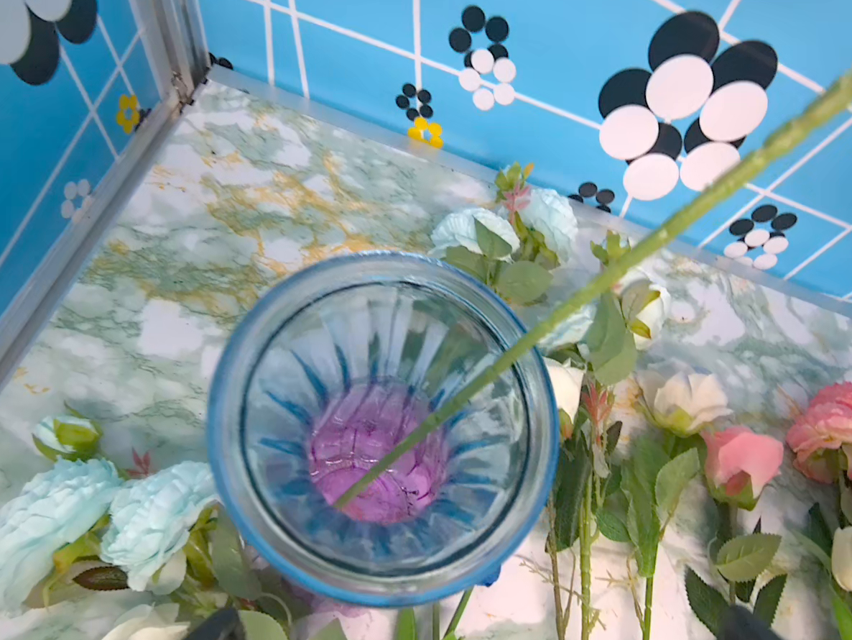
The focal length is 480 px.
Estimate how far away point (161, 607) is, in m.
0.261
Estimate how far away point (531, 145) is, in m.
0.510
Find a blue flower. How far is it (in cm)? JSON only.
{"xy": [62, 503], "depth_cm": 24.3}
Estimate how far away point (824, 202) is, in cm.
51.1
